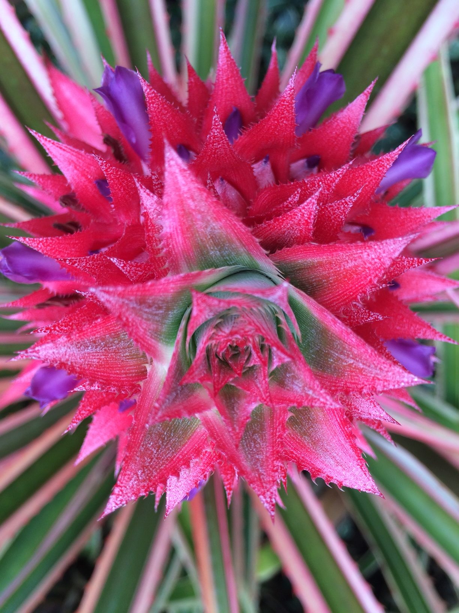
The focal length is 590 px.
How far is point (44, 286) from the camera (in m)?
0.140
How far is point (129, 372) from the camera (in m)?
0.107
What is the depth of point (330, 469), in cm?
11.2
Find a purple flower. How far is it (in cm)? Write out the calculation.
Location: (127, 106)
Edges: (109, 66), (147, 158)
Span in the image = √((147 − 109)² + (158 − 66)²) = 100 px
Physical span ≈ 2.2 cm
Depth = focal length × physical span ÷ span in the image = 590 × 2.2 ÷ 100 = 13.0 cm
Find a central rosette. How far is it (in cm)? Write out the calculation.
Location: (245, 348)
Edges: (232, 275), (241, 434)
Span in the image = √((241 − 232)² + (434 − 275)²) = 159 px
Physical span ≈ 2.8 cm
Depth = focal length × physical span ÷ span in the image = 590 × 2.8 ÷ 159 = 10.4 cm
